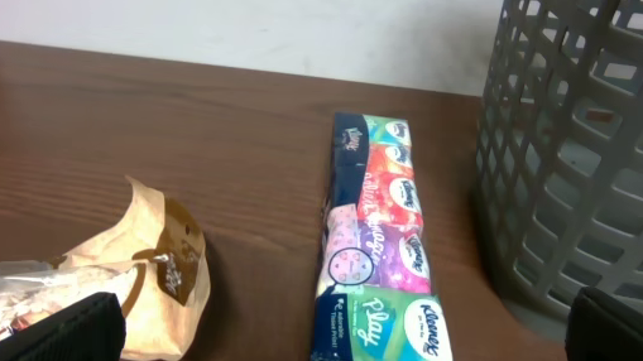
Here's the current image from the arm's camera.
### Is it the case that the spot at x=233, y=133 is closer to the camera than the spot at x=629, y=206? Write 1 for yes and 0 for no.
0

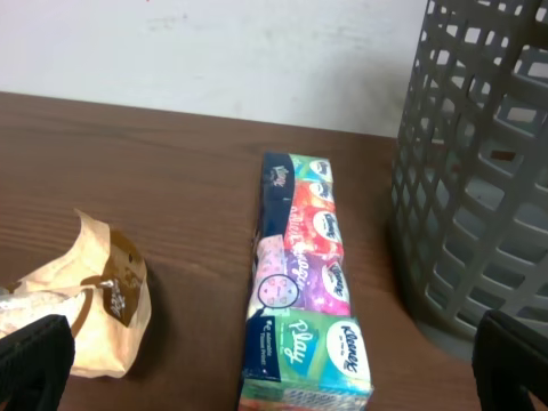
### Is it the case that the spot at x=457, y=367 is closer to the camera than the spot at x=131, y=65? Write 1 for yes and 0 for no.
1

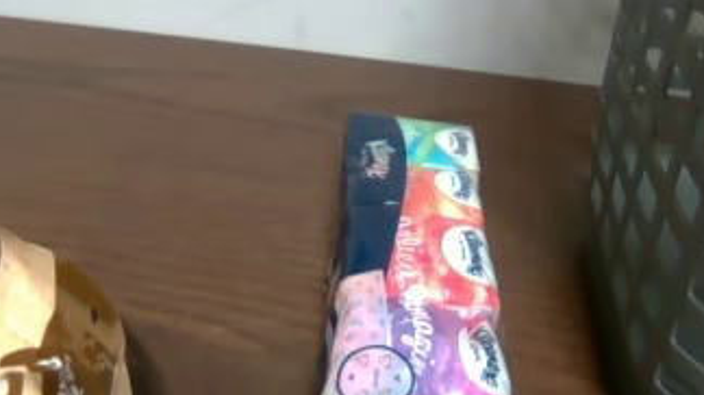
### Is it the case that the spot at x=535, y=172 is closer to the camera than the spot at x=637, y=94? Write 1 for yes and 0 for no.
0

